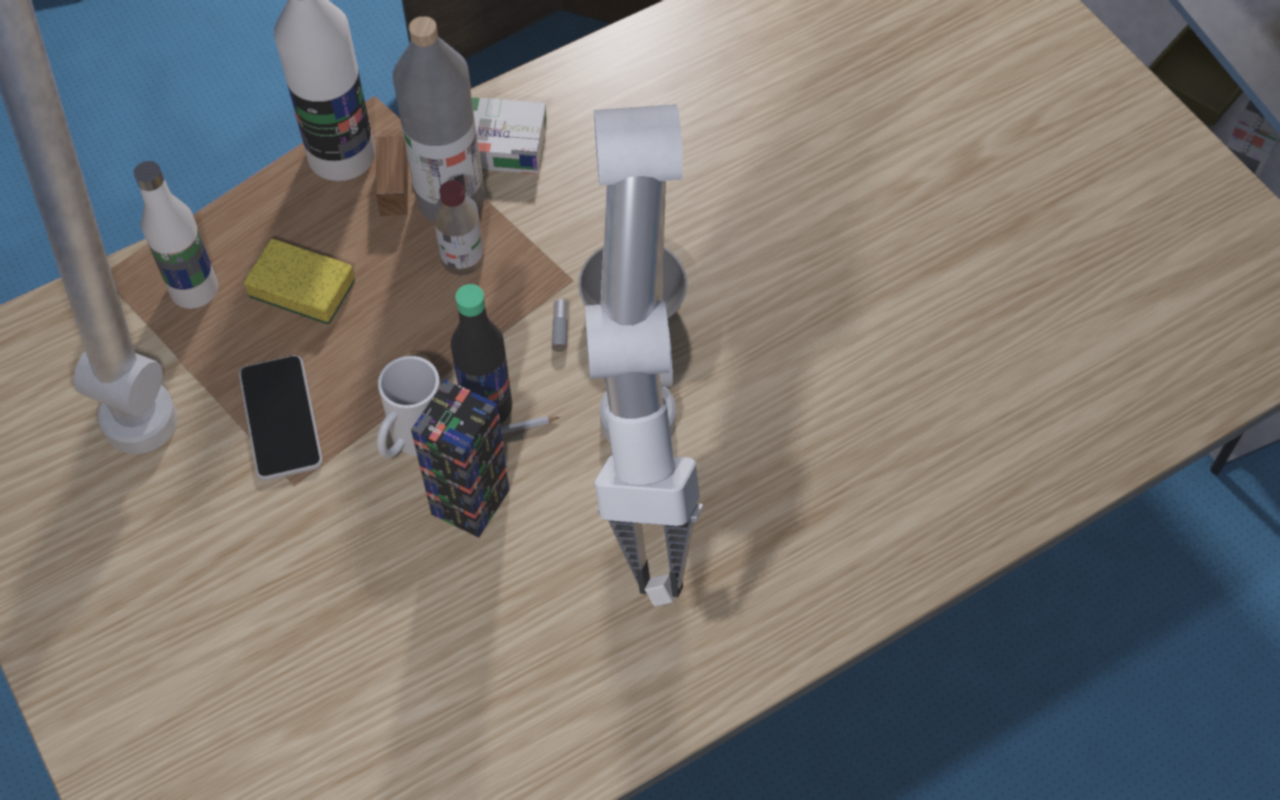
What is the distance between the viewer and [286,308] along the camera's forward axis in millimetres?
2111

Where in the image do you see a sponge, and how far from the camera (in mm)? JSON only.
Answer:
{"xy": [299, 281], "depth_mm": 2098}

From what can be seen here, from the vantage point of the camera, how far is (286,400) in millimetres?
2041

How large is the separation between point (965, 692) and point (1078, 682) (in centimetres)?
17.7

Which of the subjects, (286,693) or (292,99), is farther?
(292,99)

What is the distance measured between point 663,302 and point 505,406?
481 mm

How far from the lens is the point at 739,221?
7.161 ft

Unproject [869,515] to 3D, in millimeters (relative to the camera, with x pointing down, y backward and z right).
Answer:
(132, -1970, 262)

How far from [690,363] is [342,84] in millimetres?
536

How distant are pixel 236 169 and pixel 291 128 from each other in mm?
133

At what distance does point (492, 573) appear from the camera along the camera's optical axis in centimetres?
193.5

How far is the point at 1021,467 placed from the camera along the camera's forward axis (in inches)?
78.75

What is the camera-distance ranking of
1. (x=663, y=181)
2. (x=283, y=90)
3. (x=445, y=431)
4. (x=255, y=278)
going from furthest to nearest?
(x=283, y=90) → (x=255, y=278) → (x=445, y=431) → (x=663, y=181)

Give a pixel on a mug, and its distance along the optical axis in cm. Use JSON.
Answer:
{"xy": [404, 389], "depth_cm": 200.3}

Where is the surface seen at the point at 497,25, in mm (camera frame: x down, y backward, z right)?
(-717, -3310, -273)

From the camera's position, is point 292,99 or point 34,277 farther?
point 34,277

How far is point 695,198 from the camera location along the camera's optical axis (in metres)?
2.20

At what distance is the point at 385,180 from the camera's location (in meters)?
2.16

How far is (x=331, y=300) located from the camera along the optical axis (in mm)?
2086
